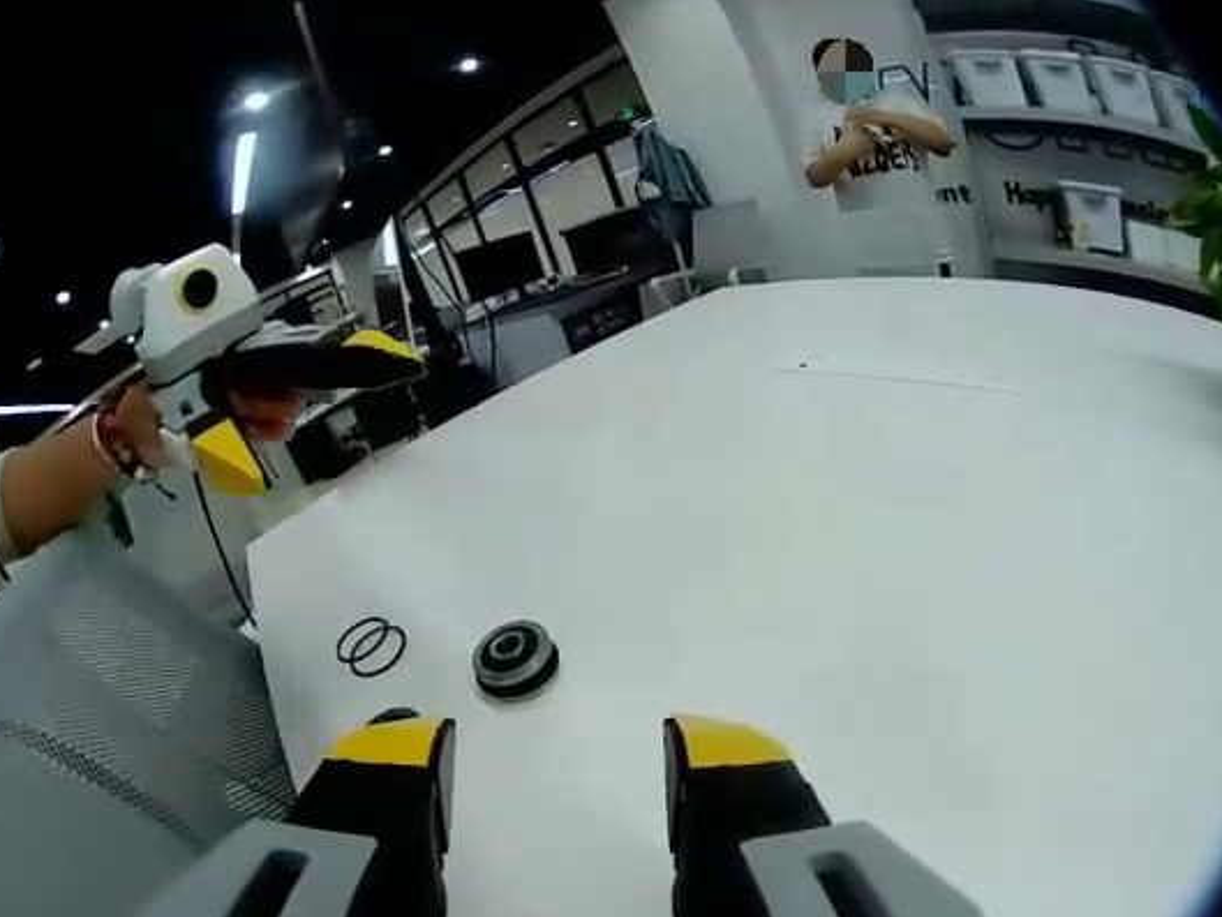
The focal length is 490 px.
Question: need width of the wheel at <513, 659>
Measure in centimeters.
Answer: 4.2 cm

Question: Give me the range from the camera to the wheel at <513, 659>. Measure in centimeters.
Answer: 22.5 cm

